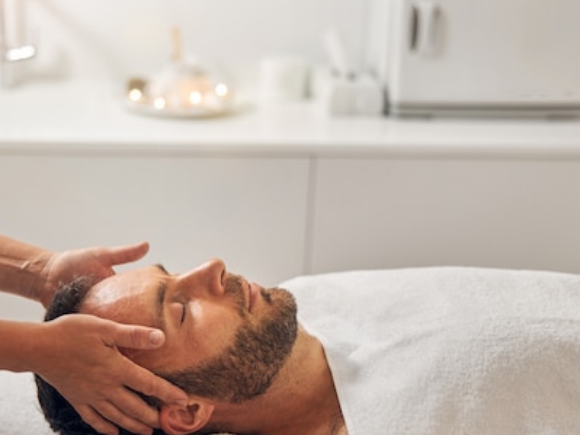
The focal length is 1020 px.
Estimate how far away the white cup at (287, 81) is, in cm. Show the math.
Endpoints: (259, 78), (309, 78)
Actual span ≈ 12.9 cm
Span in the image = 309 - 259 = 50 px
Distance from the camera = focal length * actual span / span in the image = 1020 * 12.9 / 50 = 263.2 cm
